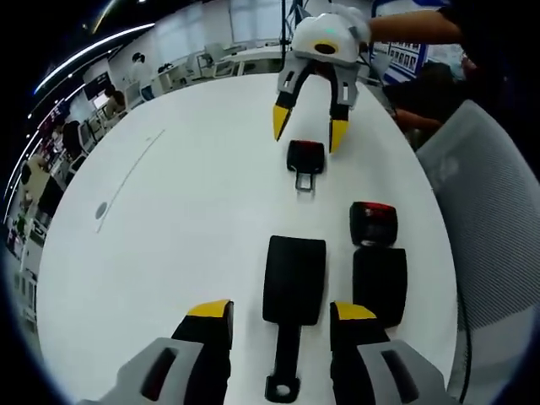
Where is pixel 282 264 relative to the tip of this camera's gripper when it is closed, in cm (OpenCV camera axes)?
(0.1, -1.8, 2.5)

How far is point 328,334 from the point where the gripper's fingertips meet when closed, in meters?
0.071

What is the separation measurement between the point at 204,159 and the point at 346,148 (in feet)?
0.752

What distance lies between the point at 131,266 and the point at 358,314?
25.5 cm

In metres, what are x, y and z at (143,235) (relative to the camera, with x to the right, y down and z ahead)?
(-0.184, 0.029, 0.194)

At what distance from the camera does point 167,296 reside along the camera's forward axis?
6.08 inches

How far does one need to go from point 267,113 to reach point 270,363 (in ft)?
1.321

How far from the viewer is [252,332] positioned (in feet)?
0.455

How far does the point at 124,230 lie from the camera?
19.9 centimetres

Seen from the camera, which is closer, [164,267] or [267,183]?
[164,267]

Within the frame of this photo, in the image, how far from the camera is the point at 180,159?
0.268 meters

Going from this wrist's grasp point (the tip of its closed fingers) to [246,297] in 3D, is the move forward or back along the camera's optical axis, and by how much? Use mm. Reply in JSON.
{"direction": "forward", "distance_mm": 41}

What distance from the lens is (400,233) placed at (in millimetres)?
181

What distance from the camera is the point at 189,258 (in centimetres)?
17.7

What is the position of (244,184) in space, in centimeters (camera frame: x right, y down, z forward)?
(-4.3, -4.0, 22.7)

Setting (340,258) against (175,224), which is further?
(175,224)

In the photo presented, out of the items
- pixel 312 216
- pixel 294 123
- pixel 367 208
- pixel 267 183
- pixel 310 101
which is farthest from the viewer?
pixel 310 101

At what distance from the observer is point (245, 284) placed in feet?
0.534

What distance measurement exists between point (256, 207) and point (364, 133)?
253mm

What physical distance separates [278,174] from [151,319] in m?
0.243

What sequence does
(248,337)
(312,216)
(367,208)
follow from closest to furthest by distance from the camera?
1. (248,337)
2. (367,208)
3. (312,216)

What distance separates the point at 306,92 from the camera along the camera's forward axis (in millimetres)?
394

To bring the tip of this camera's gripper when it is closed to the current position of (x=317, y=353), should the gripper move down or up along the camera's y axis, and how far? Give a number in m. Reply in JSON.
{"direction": "down", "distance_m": 0.069}

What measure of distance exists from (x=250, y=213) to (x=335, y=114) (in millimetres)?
167

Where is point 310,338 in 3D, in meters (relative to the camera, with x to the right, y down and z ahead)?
(0.031, 0.113, 0.133)

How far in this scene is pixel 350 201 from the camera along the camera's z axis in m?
0.207
